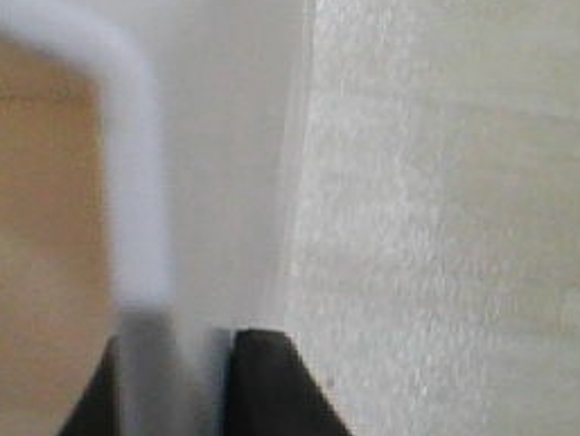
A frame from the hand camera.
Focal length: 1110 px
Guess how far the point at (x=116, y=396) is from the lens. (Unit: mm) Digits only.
100

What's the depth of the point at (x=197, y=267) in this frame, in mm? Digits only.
98

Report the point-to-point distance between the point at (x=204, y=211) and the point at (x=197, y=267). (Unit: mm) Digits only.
5

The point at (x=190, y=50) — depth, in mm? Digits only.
84

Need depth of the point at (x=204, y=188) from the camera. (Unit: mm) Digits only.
98

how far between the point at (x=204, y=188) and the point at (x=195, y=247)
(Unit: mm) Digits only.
6

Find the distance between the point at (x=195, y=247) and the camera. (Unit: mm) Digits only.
95

